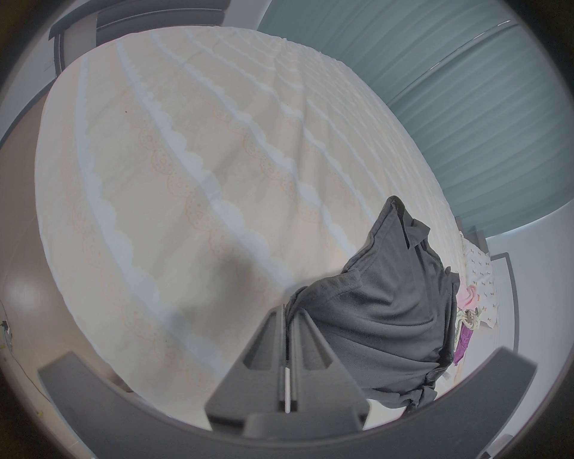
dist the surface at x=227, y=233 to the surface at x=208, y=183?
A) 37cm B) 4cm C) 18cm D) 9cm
B) 4cm
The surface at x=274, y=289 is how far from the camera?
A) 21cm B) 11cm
B) 11cm
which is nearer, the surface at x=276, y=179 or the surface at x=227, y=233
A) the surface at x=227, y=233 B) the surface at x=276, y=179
A) the surface at x=227, y=233
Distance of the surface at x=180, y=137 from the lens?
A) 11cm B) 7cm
A) 11cm
